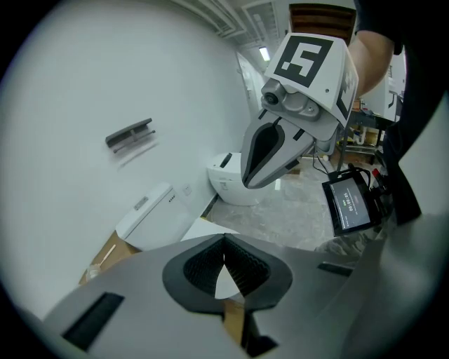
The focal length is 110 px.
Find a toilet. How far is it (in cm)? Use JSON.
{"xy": [223, 168], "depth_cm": 98.9}
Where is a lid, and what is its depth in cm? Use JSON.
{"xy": [155, 196], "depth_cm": 48.3}
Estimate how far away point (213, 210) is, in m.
1.27
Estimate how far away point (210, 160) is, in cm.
119.1
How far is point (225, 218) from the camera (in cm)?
113.8
